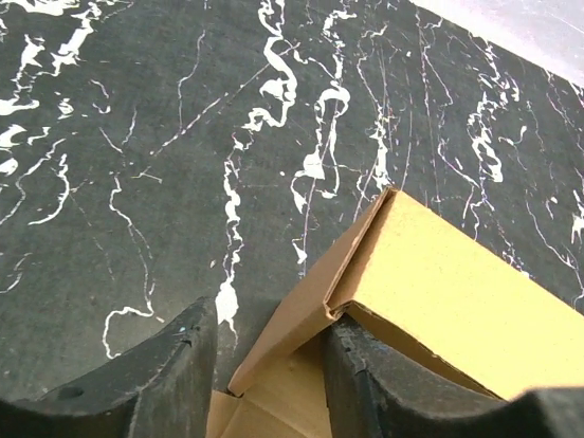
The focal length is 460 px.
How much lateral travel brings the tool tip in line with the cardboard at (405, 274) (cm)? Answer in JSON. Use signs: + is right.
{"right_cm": 3.8}
